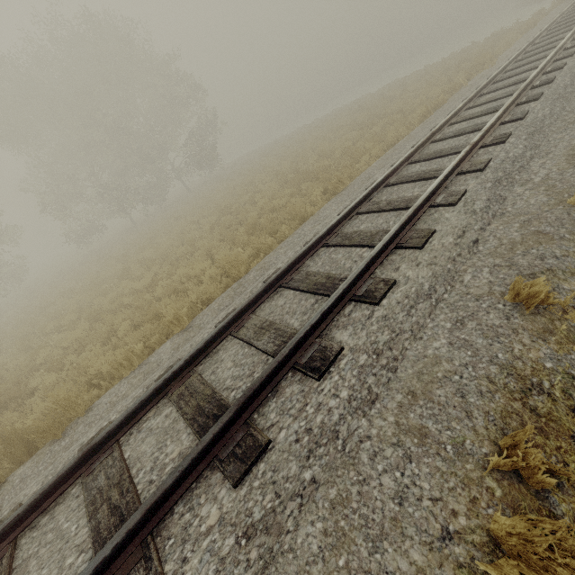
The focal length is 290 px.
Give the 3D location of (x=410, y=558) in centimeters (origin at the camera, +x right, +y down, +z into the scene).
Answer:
(79, 173, 184)

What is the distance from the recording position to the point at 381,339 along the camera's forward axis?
3.18 meters

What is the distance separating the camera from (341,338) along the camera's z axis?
135 inches

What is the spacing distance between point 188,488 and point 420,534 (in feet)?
6.48

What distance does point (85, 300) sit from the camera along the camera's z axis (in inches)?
526

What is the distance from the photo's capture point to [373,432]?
2.54 meters

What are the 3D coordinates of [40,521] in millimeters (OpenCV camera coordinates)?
(-2793, 2641, 3254)

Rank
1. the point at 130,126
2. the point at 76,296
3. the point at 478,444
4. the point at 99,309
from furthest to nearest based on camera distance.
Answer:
the point at 130,126, the point at 76,296, the point at 99,309, the point at 478,444

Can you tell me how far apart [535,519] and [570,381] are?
1.14m

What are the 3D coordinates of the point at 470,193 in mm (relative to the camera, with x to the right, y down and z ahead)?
(3013, -1545, 4742)

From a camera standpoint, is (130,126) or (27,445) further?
(130,126)

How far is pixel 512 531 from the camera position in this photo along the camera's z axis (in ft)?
5.66

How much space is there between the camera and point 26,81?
2188 centimetres

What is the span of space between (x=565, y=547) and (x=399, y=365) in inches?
60.5

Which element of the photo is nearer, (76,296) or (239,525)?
(239,525)

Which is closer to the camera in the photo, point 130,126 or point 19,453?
point 19,453

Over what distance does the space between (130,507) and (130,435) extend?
1.08 metres

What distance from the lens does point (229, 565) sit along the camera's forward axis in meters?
2.14

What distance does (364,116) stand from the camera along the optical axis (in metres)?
18.8

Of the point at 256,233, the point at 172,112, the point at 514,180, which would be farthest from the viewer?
the point at 172,112
